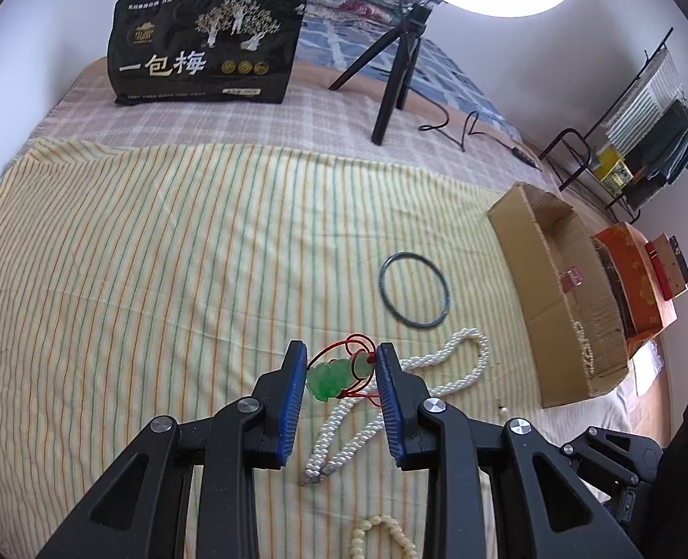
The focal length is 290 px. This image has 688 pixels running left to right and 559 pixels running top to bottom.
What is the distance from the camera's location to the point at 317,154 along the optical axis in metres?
0.27

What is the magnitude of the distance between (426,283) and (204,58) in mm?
344

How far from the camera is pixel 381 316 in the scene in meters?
0.22

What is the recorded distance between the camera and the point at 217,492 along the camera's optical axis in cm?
4.5

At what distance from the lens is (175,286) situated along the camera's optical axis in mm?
174

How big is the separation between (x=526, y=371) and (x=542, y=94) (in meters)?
2.06

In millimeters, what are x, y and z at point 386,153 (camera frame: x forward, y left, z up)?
(324, -52, 151)

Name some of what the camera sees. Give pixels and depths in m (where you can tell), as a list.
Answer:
- cream bead bracelet (383, 555)
- thin dark bangle (415, 290)
- black pouch (206, 50): 0.224 m
- red cord (342, 394)

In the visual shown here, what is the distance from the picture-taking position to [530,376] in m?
0.24

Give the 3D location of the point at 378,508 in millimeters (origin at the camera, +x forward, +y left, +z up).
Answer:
(151, -24, -156)

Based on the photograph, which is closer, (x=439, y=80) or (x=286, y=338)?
(x=286, y=338)

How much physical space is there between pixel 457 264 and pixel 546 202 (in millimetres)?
202

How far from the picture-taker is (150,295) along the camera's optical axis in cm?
16.4

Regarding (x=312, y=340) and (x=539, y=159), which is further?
(x=539, y=159)

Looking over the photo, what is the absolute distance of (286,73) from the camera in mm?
279

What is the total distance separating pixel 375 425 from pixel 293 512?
8.1cm

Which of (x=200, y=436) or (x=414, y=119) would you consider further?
(x=414, y=119)

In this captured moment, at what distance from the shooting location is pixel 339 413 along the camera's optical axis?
0.571 ft
